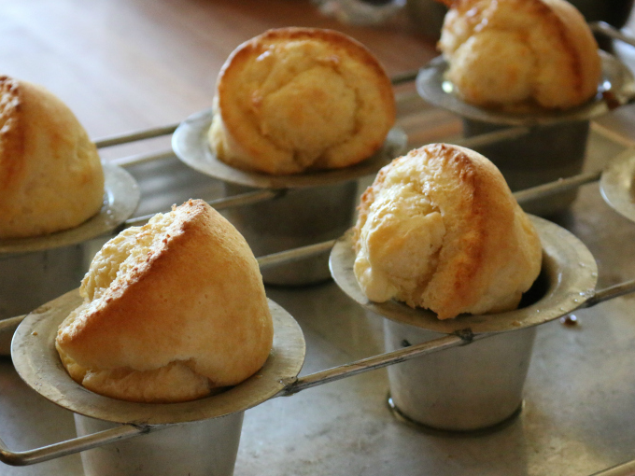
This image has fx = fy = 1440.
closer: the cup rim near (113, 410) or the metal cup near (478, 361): The cup rim.
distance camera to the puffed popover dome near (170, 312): 450 millimeters.
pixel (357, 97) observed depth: 613 millimeters.
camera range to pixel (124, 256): 480 millimeters.
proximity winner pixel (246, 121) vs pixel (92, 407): Pixel (92, 407).
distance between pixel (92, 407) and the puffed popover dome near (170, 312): 38 millimeters.
